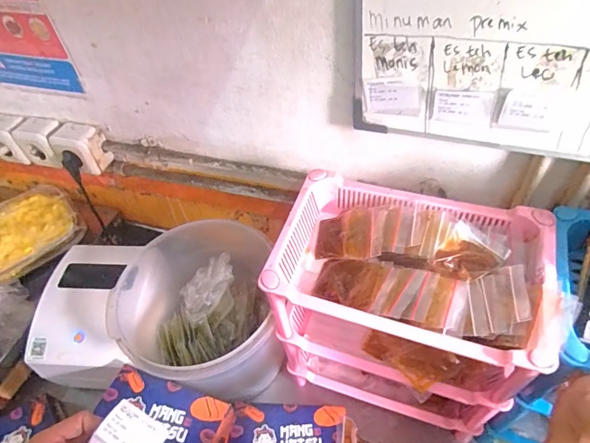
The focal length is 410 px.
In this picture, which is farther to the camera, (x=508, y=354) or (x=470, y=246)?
(x=470, y=246)

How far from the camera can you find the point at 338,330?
0.608m

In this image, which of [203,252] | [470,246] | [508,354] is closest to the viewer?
[508,354]

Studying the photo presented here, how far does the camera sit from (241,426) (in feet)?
2.059

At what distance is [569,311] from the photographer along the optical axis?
1.309ft

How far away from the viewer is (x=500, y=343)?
39.8 centimetres

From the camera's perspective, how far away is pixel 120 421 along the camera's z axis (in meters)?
0.424

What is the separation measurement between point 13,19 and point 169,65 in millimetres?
261

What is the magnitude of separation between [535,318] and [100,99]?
713 millimetres

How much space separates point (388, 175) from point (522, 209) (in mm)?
186

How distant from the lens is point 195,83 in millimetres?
596

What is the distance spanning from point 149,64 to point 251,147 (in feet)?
0.627

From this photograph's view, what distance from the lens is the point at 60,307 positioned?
26.27 inches

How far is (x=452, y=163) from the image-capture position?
1.831ft

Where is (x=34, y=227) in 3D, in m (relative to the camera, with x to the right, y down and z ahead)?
(-0.527, 0.013, 0.821)

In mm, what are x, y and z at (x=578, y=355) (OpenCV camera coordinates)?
(263, 124, 377)

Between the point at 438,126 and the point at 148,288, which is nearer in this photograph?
the point at 438,126

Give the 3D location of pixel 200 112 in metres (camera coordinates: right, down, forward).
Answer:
(-0.147, -0.171, 0.634)

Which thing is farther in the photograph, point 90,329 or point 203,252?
point 203,252

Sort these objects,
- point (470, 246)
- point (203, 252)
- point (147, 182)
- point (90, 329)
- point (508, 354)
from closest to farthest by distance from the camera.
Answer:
point (508, 354), point (470, 246), point (90, 329), point (203, 252), point (147, 182)

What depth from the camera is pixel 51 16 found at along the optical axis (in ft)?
1.941

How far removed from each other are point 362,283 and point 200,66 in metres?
0.373

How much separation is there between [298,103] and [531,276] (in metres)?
0.360
